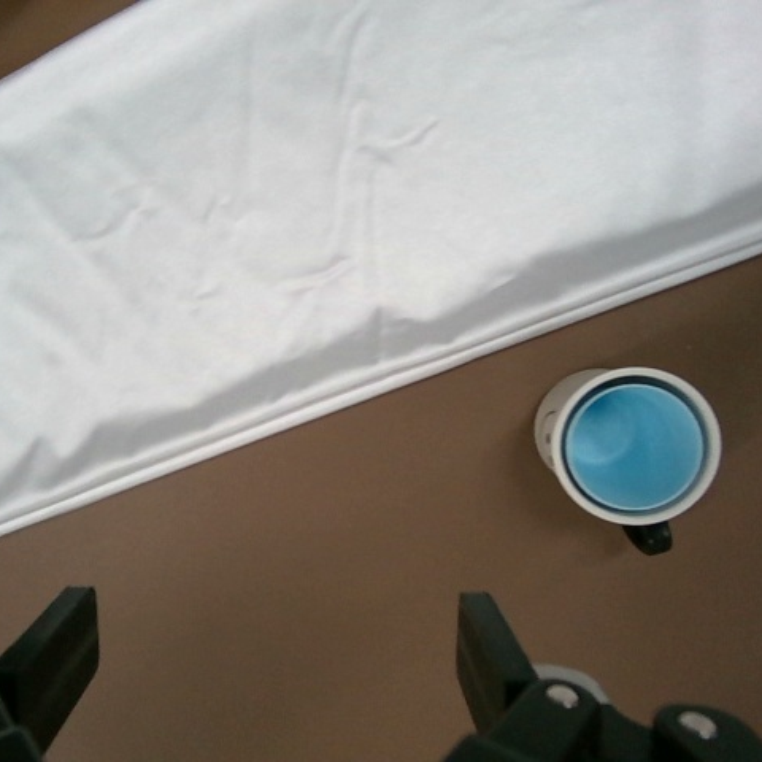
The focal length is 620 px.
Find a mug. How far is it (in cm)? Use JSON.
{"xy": [627, 437], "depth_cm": 42.9}
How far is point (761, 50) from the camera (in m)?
0.409
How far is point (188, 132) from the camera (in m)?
0.480
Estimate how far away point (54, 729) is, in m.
0.129
